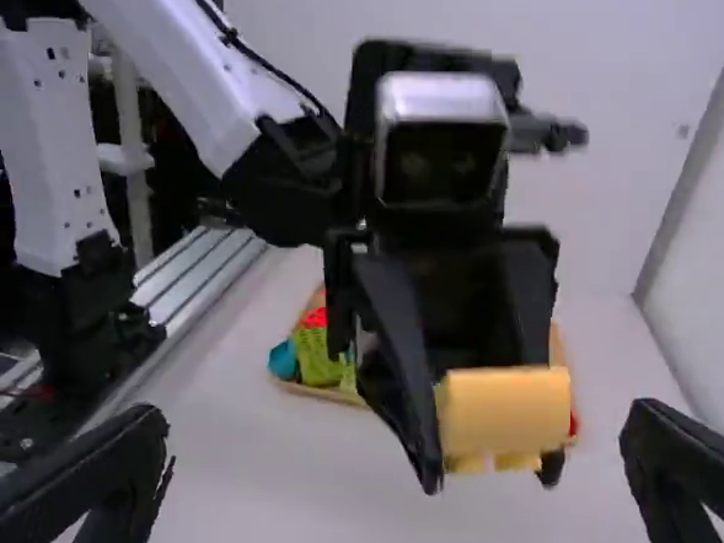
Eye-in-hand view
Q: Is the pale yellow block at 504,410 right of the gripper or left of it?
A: right
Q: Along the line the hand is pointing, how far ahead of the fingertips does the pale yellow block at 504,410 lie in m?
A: 0.021 metres
